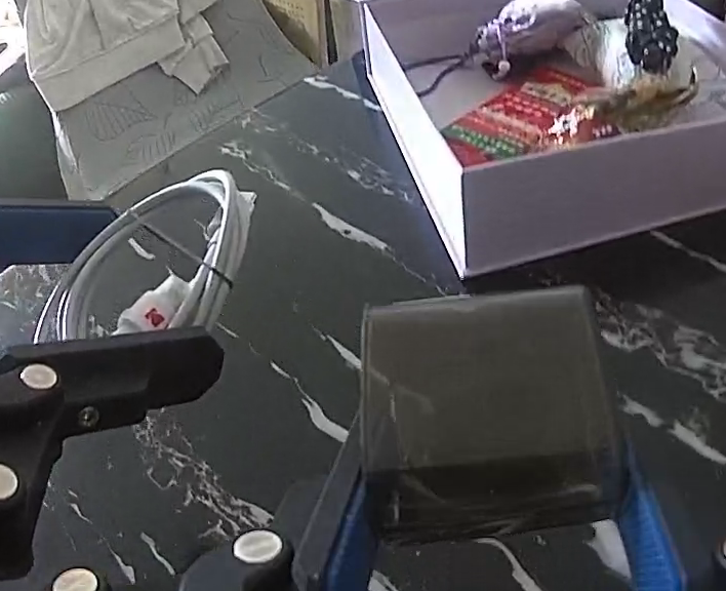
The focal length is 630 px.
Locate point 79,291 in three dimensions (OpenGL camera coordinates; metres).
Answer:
(-0.085, 0.000, -0.173)

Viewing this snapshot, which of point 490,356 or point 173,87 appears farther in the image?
point 173,87

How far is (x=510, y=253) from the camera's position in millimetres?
291

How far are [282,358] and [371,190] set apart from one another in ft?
0.399

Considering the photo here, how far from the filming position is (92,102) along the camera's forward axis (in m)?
0.888

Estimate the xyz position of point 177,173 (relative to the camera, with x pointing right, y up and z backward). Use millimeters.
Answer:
(-125, 77, -400)

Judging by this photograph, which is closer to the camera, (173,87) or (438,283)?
(438,283)

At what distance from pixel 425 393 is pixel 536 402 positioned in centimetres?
1.9

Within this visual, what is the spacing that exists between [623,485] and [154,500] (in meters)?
0.202

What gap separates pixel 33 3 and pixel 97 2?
10.7cm

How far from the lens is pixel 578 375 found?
10.1cm

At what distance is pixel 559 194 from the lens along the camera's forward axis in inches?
10.74

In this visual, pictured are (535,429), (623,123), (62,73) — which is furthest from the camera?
(62,73)

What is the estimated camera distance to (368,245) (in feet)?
1.060

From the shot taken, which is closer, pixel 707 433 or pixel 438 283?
pixel 707 433

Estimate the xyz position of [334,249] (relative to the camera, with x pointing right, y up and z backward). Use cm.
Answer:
(-1.5, 2.3, -32.4)

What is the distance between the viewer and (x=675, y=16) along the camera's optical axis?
1.280ft

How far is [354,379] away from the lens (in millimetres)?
267

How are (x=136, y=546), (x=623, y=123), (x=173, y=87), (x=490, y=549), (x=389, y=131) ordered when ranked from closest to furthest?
(x=490, y=549)
(x=136, y=546)
(x=623, y=123)
(x=389, y=131)
(x=173, y=87)

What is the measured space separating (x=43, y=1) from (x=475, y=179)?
84.2 centimetres

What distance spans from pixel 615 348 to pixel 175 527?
19.7 cm

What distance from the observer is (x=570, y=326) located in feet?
0.353

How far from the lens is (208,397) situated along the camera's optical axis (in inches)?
10.70
